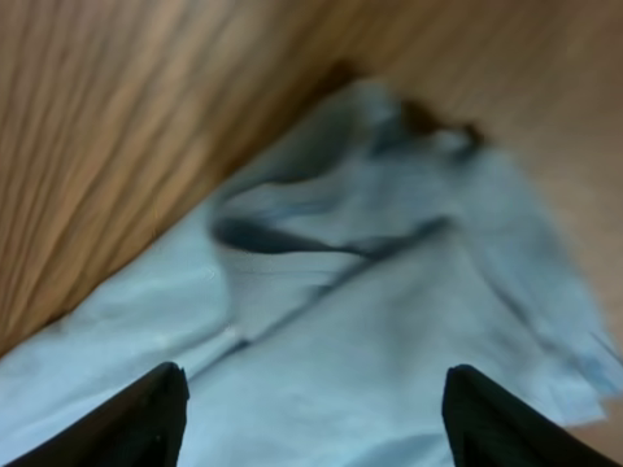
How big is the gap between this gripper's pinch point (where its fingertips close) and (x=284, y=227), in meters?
0.063

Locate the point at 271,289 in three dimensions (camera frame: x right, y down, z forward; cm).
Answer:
(-1.5, 2.1, 15.6)

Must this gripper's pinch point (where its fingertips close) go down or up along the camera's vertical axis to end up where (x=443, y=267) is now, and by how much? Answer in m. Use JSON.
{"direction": "up", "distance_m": 0.022}

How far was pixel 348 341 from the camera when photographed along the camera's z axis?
6.59 inches

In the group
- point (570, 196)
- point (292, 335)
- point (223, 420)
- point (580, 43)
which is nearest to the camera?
point (580, 43)

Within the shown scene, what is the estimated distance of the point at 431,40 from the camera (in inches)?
4.60

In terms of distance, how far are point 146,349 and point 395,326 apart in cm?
10.2

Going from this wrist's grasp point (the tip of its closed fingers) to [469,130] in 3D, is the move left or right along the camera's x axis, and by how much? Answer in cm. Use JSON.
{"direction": "right", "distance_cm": 4.8}

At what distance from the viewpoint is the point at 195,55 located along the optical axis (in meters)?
0.120

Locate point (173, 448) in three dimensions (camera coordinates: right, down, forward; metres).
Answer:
(-0.029, 0.045, 0.089)

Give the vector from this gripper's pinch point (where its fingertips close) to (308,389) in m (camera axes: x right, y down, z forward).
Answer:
(-0.002, 0.033, 0.086)

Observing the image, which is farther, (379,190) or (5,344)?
(5,344)

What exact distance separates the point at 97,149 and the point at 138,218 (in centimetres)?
2.6

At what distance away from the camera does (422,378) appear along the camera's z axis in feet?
0.578

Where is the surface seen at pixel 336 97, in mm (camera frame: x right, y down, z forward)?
(8, -40, 125)

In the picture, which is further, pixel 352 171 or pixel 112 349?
pixel 112 349

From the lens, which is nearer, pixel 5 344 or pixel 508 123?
pixel 508 123

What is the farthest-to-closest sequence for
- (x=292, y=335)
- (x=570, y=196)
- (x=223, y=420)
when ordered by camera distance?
1. (x=223, y=420)
2. (x=292, y=335)
3. (x=570, y=196)

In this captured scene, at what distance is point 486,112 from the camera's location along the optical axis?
12.7cm

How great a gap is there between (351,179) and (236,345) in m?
0.085

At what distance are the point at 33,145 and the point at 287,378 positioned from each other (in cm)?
12.7

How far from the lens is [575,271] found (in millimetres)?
156

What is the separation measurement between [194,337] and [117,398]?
0.099 metres

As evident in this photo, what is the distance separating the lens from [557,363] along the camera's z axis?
0.580 ft

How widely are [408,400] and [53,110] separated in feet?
0.567

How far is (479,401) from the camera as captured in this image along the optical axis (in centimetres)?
7.6

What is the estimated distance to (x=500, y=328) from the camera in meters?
0.165
